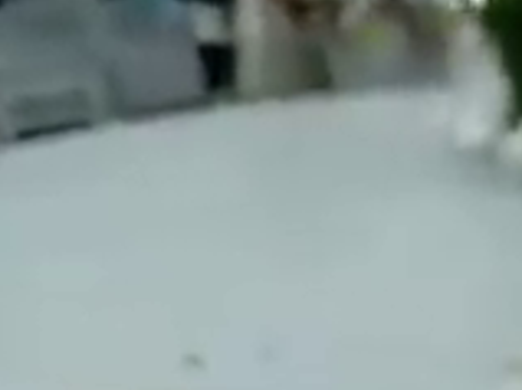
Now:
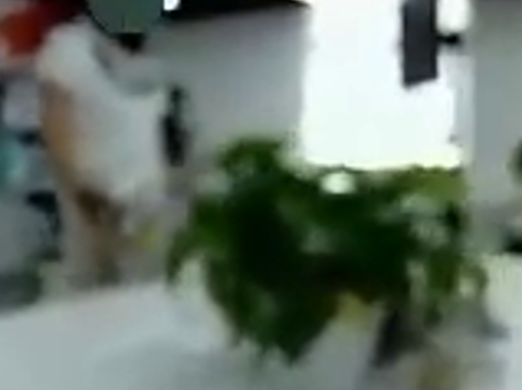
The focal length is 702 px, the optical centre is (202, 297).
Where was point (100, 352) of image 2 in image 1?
[355, 137]
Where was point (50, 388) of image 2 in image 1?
[318, 163]
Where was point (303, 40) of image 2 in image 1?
out of view
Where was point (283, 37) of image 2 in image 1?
out of view
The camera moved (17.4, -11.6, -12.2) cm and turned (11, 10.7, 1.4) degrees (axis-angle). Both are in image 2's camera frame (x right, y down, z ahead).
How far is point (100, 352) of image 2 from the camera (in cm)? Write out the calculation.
Match in image 1: (355, 137)
Lens distortion: too large to triangulate
Depth by eye ≈ 101.3 cm
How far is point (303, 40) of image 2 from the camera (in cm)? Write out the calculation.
Match in image 1: out of view, so can't triangulate
Depth by eye ≈ 602.2 cm
